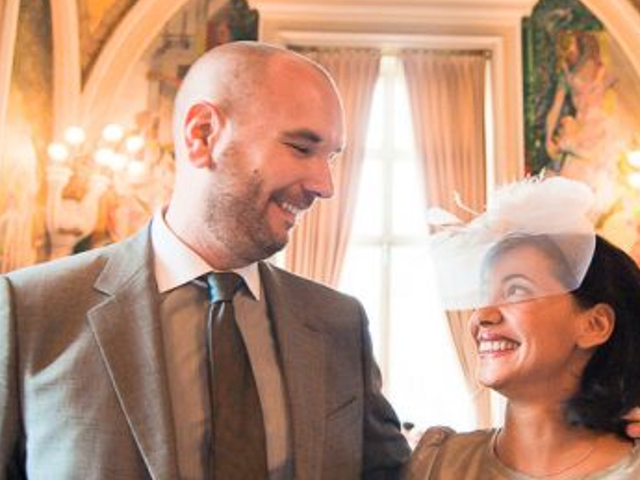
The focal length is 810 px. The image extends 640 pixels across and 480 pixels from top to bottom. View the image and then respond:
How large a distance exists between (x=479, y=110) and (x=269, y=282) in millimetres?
9080

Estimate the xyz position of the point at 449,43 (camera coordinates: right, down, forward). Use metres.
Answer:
(1.70, -2.50, 10.21)

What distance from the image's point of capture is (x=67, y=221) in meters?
8.79

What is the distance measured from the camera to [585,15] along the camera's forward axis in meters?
10.1

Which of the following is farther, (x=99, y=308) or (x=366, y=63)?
(x=366, y=63)

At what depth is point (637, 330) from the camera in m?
1.56

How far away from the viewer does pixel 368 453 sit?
63.9 inches

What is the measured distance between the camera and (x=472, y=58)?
10.3m

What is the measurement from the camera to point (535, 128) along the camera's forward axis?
9.87m

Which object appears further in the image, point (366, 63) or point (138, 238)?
point (366, 63)

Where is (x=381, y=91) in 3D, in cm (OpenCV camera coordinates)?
(86, -195, 1067)

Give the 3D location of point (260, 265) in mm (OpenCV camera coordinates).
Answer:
(-103, 49, 1575)

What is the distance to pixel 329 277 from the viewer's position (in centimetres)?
974

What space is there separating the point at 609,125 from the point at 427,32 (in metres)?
2.58

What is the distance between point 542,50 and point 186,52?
4430 mm

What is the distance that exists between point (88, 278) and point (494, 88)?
9242 mm

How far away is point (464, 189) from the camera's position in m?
9.98

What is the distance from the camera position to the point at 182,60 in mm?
10176

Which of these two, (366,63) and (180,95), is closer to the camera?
(180,95)

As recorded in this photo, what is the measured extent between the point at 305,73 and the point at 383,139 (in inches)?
362

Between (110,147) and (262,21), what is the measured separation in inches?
99.2
